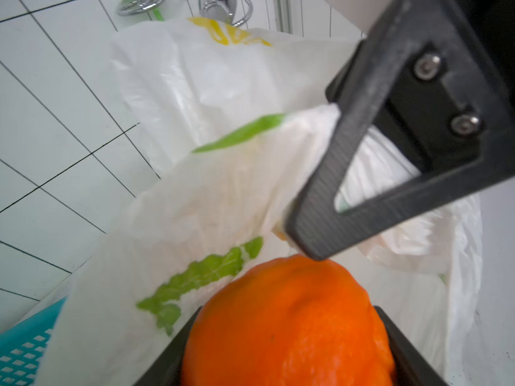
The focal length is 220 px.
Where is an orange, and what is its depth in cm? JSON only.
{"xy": [291, 326], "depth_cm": 6.0}
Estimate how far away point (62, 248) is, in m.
0.365
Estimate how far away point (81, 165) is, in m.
0.349
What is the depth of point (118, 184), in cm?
40.3
